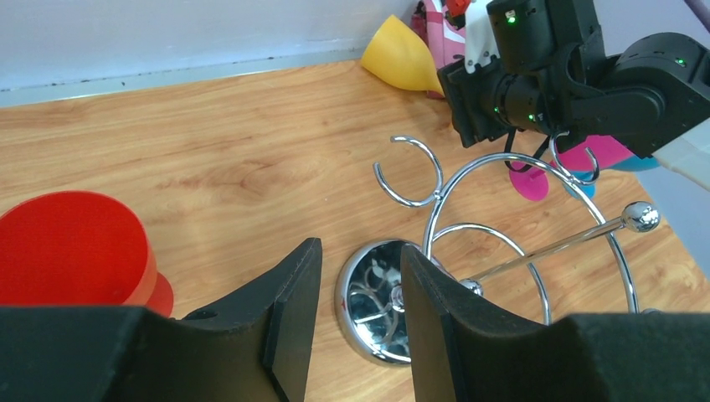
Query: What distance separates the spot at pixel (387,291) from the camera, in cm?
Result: 41.0 cm
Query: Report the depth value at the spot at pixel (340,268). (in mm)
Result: 423 mm
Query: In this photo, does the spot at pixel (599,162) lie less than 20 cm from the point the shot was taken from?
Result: no
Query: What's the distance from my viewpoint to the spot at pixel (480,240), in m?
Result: 0.503 m
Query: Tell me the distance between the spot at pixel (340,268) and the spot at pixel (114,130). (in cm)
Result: 29.8 cm
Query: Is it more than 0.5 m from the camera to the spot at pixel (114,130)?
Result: no
